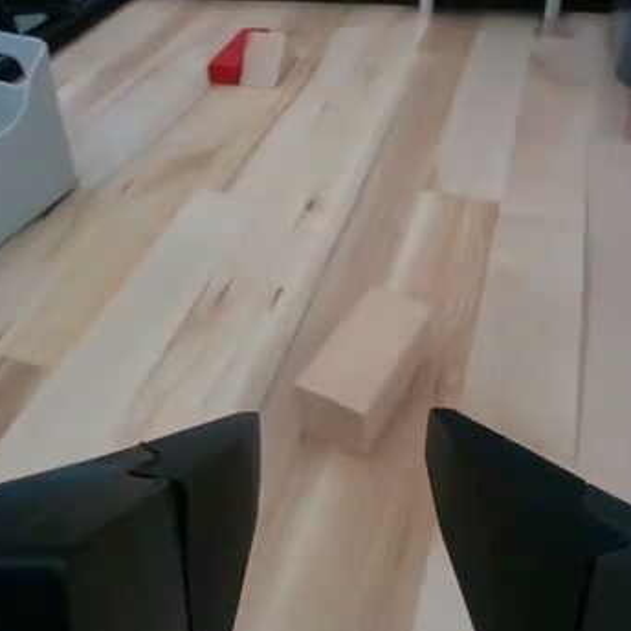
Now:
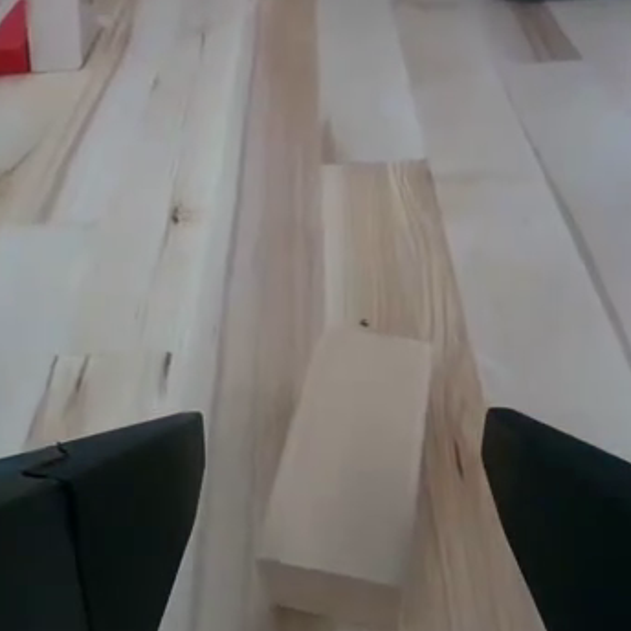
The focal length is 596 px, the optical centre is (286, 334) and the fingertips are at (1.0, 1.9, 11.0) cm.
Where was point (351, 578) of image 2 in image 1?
[340, 405]
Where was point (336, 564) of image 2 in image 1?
[334, 394]
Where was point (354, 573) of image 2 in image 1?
[343, 402]
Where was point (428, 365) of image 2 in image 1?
[425, 319]
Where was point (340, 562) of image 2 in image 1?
[337, 393]
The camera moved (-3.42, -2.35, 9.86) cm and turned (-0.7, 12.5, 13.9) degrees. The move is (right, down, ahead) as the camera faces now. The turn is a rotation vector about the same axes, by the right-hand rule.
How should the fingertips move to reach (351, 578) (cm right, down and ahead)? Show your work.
In image 1: (340, 405)
Lens distortion: small
Without the rotation = (340, 405) rotated by (0.7, -12.5, -13.9) degrees = (225, 398)
Disparity in y = 398 − 578 = -180 px
Pixels from centre = 398 − 334 = 64 px
Depth = (focal length × move down − pixels from centre × move ahead) / disparity = (596 × (-2.35) − 64 × 9.86) / (-180) = (-1400.6 − 631.04) / (-180) = -2031.64 / (-180) = 11.3 cm
Right of the camera = (x − centre x) × depth / focal length = (351 − 286) × 11.3 / 596 = 1.2 cm
Down from the camera = (y − centre y) × depth / focal length = (578 − 334) × 11.3 / 596 = 4.6 cm
Offset = (right, down, depth) − fingertips = (1.2, 4.6, 11.3) − (1.0, 1.9, 11.0) = (0.2, 2.7, 0.3) cm
Is that point where the fingertips would close? no
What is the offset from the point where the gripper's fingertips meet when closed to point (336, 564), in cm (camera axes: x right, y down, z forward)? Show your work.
In image 1: (334, 394)
Lens distortion: small
Without the rotation = (334, 394) rotated by (0.7, -12.5, -13.9) degrees = (217, 389)
Disparity in y = 389 − 564 = -175 px
Pixels from centre = 389 − 334 = 55 px
Depth = (focal length × move down − pixels from centre × move ahead) / disparity = (596 × (-2.35) − 55 × 9.86) / (-175) = (-1400.6 − 542.3) / (-175) = -1942.9 / (-175) = 11.1 cm
Right of the camera = (x − centre x) × depth / focal length = (336 − 286) × 11.1 / 596 = 0.9 cm
Down from the camera = (y − centre y) × depth / focal length = (564 − 334) × 11.1 / 596 = 4.3 cm
Offset = (right, down, depth) − fingertips = (0.9, 4.3, 11.1) − (1.0, 1.9, 11.0) = (-0.1, 2.4, 0.1) cm
Is that point where the fingertips would close? no
